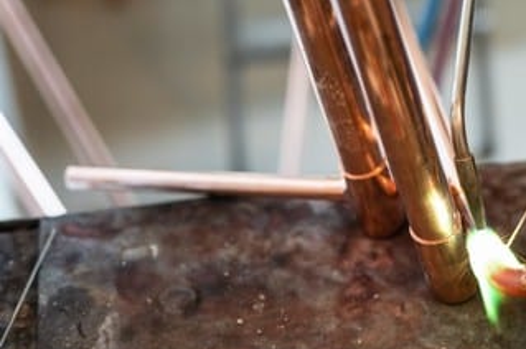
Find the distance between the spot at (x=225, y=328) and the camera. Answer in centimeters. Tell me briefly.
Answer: It's 99.6 cm away.
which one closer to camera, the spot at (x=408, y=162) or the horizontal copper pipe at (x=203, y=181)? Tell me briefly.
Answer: It looks like the spot at (x=408, y=162) is nearer.
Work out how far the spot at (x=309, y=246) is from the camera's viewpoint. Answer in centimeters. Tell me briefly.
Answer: The depth is 105.9 cm.
